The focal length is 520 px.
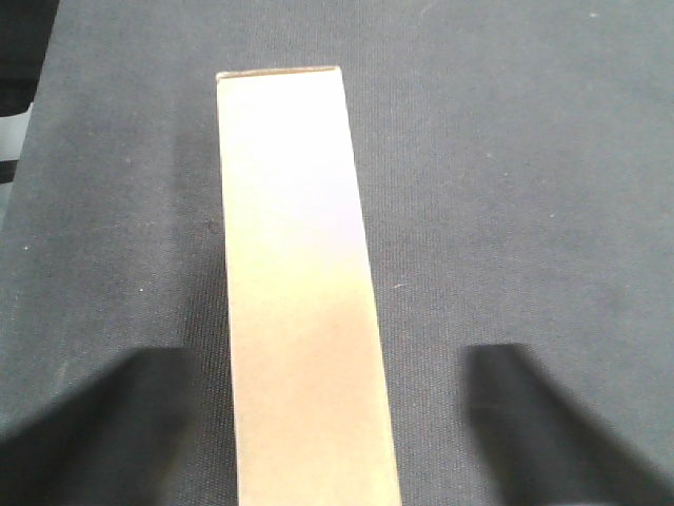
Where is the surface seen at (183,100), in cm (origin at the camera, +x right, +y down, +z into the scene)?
(-10.8, -9.8, 39.2)

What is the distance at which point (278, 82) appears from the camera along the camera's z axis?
0.244 m

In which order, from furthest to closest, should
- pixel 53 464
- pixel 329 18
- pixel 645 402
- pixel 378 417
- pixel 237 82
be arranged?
pixel 329 18, pixel 645 402, pixel 237 82, pixel 378 417, pixel 53 464

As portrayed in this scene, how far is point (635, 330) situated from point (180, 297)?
31.3cm

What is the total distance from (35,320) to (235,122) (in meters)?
0.201

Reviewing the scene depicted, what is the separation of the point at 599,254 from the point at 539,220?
1.93 inches

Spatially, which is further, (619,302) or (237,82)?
(619,302)

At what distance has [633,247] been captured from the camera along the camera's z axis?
0.389 m

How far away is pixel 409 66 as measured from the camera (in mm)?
424

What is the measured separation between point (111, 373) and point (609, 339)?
0.358 meters

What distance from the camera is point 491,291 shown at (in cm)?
36.3

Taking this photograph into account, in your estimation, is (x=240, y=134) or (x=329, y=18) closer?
(x=240, y=134)

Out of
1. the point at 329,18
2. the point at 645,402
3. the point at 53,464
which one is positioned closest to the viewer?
the point at 53,464

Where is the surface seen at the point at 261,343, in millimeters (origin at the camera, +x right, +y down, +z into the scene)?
(-26, 45, 206)

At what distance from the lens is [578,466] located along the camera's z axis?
0.071 m

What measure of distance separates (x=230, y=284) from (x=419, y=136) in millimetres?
240

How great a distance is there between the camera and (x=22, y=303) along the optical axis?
333 millimetres

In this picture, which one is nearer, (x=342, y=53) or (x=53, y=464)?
(x=53, y=464)

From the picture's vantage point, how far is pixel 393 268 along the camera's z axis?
361mm

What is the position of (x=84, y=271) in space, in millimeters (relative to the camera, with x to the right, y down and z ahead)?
(-159, 27, 341)

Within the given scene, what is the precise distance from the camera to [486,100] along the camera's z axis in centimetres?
42.0

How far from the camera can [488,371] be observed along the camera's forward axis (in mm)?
96

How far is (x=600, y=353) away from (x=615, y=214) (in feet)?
0.357
